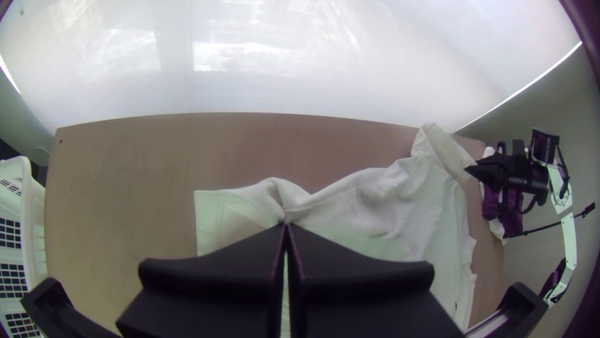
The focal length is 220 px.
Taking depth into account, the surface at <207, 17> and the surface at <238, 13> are 6.3 centimeters apart.
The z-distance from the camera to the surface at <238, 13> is 33.9 centimeters.
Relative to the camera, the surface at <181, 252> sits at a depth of 22.3 centimeters.
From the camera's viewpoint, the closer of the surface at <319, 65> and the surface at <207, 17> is the surface at <207, 17>.
